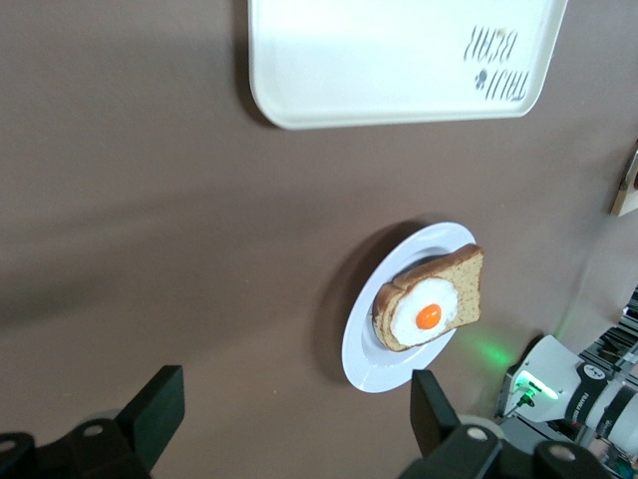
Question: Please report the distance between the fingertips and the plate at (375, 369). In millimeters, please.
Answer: 311 millimeters.

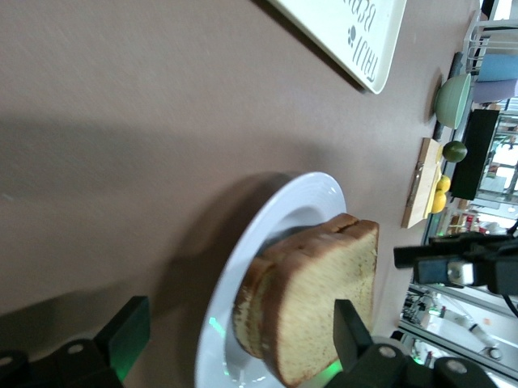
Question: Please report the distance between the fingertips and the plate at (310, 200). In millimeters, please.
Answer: 125 millimeters.

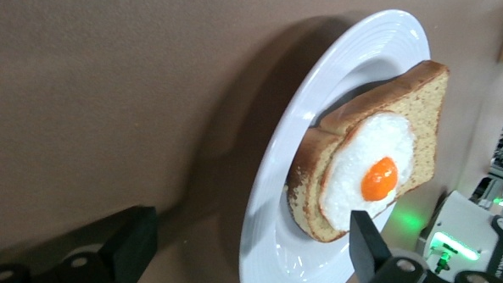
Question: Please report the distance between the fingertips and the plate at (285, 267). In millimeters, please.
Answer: 63 millimeters.

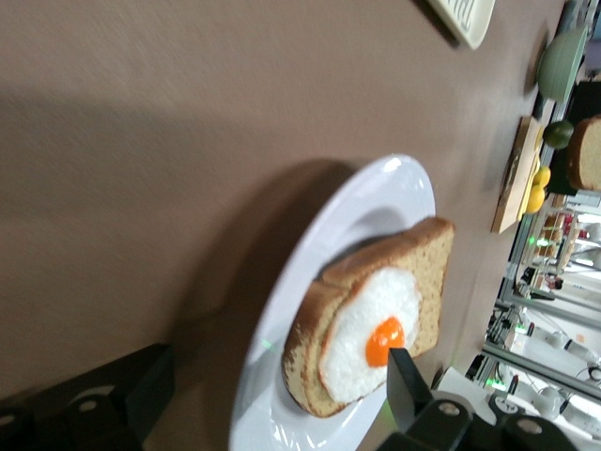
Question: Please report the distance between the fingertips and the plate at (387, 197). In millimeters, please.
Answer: 107 millimeters.

